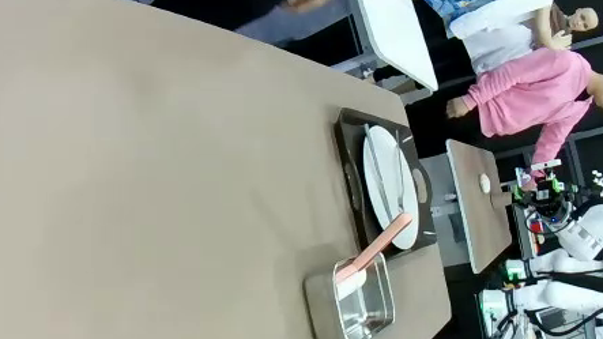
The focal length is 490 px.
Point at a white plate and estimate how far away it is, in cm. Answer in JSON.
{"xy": [379, 139], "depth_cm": 98.7}
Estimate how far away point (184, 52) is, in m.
0.573
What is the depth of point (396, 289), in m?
0.952
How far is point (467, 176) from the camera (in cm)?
221.0
